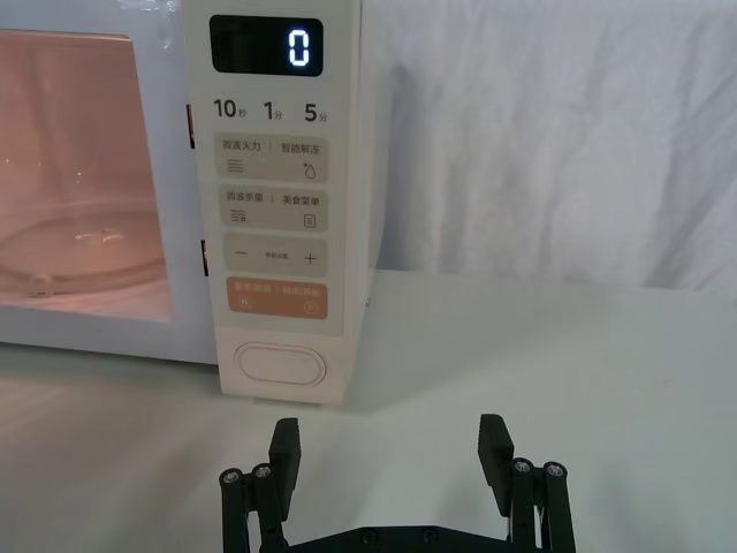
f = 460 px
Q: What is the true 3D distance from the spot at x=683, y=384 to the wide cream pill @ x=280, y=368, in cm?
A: I'd say 31.0 cm.
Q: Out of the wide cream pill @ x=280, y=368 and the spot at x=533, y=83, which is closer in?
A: Looks like the wide cream pill @ x=280, y=368.
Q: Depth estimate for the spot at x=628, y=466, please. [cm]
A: Somewhere near 27.6 cm.
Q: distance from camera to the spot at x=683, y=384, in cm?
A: Around 35.1 cm.
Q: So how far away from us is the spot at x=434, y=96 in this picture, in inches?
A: Approximately 20.5 in.
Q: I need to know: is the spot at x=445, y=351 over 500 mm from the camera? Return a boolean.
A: false
